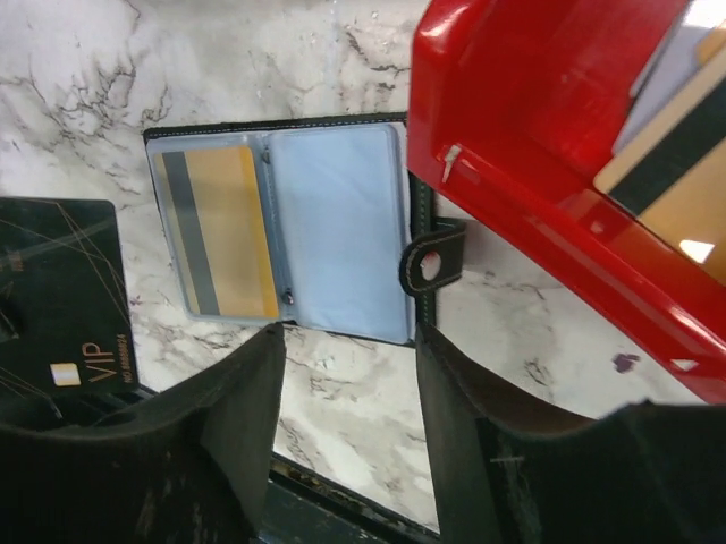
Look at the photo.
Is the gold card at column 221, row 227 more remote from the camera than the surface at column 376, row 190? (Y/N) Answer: Y
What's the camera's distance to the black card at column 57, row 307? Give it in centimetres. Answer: Looks like 15.8 centimetres.
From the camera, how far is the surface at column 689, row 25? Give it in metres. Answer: It's roughly 0.125 metres from the lens.
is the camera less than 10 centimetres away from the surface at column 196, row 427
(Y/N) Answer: Y
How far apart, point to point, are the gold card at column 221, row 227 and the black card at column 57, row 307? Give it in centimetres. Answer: They're about 7.8 centimetres apart.
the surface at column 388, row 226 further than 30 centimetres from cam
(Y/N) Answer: N
